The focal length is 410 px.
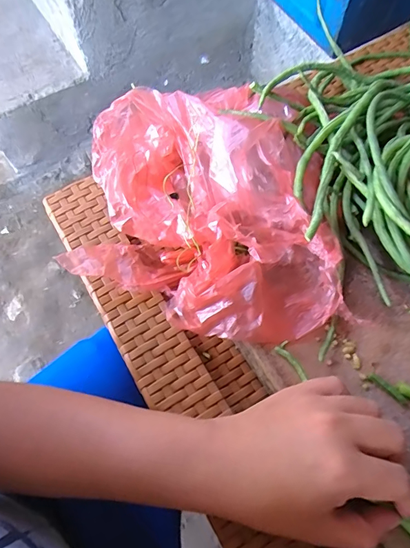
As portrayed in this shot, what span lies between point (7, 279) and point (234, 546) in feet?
3.624

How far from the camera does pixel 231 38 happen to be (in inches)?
52.11

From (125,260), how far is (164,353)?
10.2 centimetres

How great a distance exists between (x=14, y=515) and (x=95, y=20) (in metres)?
1.100

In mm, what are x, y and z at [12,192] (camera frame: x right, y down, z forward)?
(-624, -263, 1317)

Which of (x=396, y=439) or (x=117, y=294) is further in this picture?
(x=117, y=294)

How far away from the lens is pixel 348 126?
1.308 ft

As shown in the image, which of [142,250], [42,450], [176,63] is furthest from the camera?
[176,63]

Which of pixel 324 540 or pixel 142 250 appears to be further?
pixel 142 250

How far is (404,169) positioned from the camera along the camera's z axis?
37.2 centimetres

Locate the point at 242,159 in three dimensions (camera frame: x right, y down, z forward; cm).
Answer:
(3.5, -10.6, 37.5)

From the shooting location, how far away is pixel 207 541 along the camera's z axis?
37.20 inches

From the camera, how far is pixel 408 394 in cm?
34.0

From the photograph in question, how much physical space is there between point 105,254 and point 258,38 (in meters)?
1.271

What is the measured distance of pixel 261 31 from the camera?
1347 mm

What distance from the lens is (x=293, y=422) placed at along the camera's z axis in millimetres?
281

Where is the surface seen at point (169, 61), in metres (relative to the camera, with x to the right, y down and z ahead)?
(-0.110, -0.661, 1.256)

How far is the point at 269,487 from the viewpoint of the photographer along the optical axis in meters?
0.266

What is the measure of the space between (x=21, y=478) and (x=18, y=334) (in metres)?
0.895

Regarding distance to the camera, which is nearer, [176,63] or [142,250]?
[142,250]

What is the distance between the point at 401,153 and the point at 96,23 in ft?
3.181

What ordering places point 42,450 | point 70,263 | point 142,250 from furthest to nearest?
point 142,250 → point 70,263 → point 42,450

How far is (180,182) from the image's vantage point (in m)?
0.436
